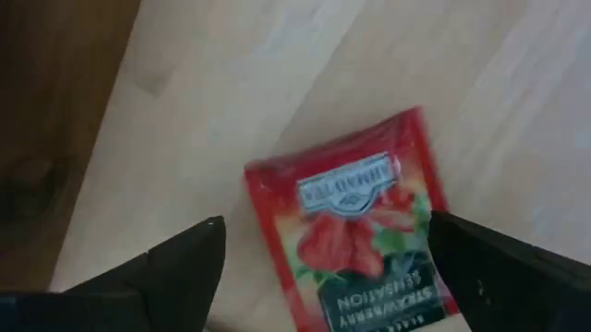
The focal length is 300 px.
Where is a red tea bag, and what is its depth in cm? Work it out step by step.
Location: (345, 195)
Endpoints: (275, 265), (445, 207)
Apparent size = √((445 − 275)² + (265 − 207)²) = 180 px
Physical size ≈ 6.7 cm
Distance from the camera = focal length × physical size / apparent size = 300 × 6.7 / 180 = 11.2 cm
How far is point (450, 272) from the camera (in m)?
0.093
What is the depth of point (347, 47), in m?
0.112
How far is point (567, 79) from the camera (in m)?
0.105
